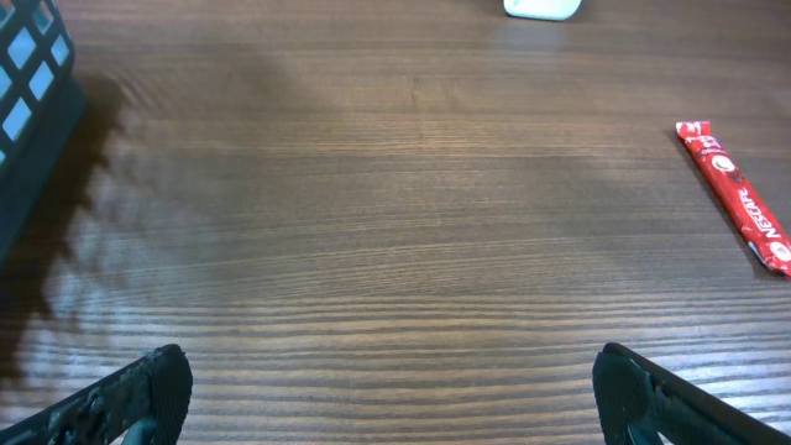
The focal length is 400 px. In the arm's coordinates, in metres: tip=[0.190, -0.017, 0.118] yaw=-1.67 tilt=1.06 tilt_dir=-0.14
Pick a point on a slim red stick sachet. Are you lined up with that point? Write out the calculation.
Slim red stick sachet: at (764, 235)
Where the gripper would land if lowered straight down: (370, 435)
Offset right in the picture ≈ 0.288 m
Offset up in the picture ≈ 0.138 m
Picture right, in the arm's axes = (cos(yaw), sin(yaw)) = (cos(-1.67), sin(-1.67)) = (-0.099, -0.995)
Picture up, in the arm's axes = (-sin(yaw), cos(yaw)) = (0.995, -0.099)
Move = offset right * picture right + offset up * picture up = 0.288 * (-0.099, -0.995) + 0.138 * (0.995, -0.099) = (0.109, -0.300) m
Goal = tip + move = (0.190, -0.017) + (0.109, -0.300) = (0.299, -0.317) m
Distance to move = sqrt(0.109^2 + (-0.300)^2) = 0.319 m
Lined up (within 0.02 m)? 0.319 >= 0.02, so no
